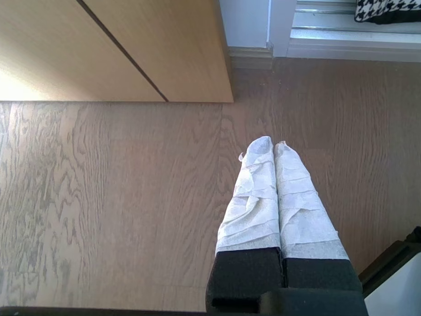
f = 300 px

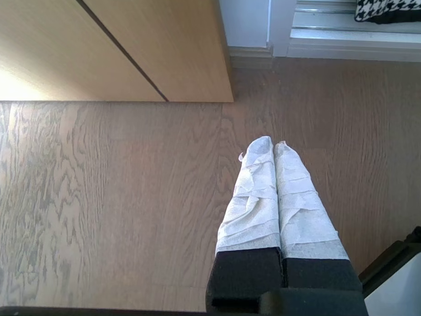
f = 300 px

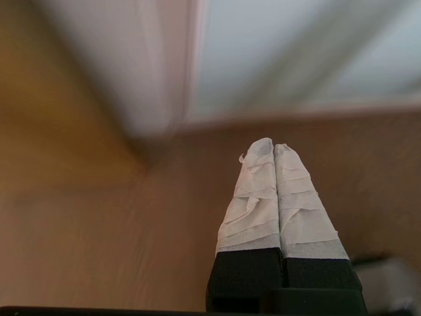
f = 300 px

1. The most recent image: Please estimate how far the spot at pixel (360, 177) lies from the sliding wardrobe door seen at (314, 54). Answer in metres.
about 0.547 m
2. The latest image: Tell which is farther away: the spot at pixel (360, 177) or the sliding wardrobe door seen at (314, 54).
the spot at pixel (360, 177)
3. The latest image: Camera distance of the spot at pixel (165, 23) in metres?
about 0.389 m
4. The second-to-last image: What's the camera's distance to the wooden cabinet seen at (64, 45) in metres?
about 0.483 m
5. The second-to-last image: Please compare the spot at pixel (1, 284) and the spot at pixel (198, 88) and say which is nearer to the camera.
the spot at pixel (198, 88)
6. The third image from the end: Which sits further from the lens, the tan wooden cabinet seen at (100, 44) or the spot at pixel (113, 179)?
the spot at pixel (113, 179)
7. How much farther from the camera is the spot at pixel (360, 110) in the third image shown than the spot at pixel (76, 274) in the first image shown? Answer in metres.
0.209 m
